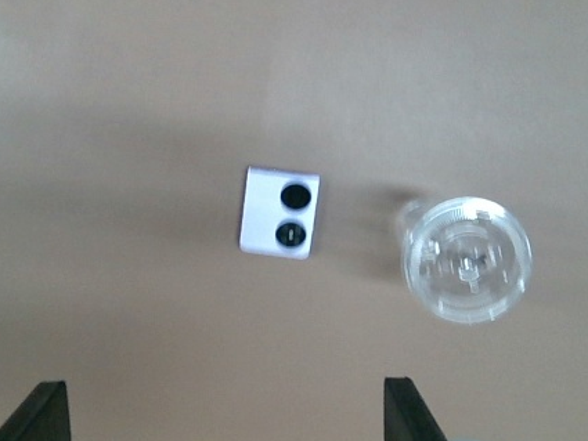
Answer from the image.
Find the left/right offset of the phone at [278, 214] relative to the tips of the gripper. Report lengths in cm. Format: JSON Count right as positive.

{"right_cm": 3.2}

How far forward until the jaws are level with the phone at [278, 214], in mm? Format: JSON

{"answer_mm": 400}

